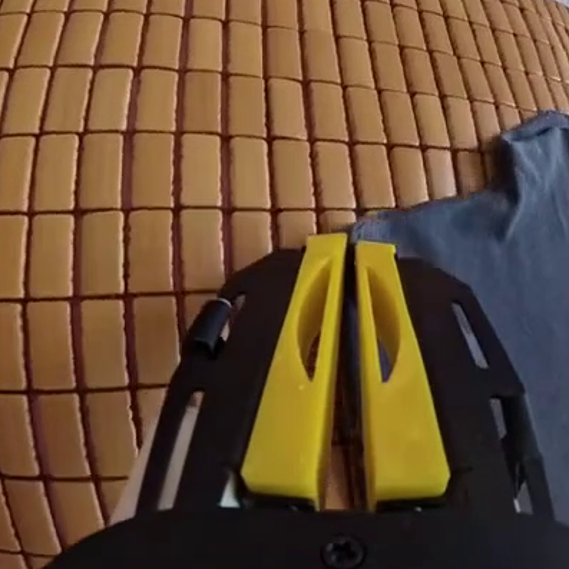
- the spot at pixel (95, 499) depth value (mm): 163
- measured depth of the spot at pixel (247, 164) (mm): 198
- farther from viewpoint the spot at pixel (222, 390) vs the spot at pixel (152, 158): spot at pixel (152, 158)
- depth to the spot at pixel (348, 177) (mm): 211
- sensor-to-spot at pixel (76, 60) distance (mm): 181
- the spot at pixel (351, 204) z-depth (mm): 209
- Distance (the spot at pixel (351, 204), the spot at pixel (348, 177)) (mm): 15
